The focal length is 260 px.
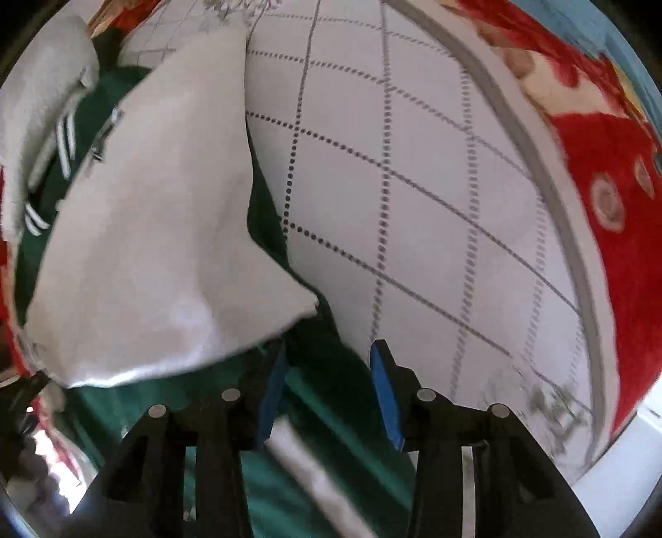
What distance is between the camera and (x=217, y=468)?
0.151ft

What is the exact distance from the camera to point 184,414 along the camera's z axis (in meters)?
0.065

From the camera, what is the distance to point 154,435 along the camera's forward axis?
53 millimetres

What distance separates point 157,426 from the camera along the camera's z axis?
56 mm

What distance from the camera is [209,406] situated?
70 mm

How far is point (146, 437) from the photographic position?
0.169ft

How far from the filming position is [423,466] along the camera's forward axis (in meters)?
0.048

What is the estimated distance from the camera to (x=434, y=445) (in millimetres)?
54
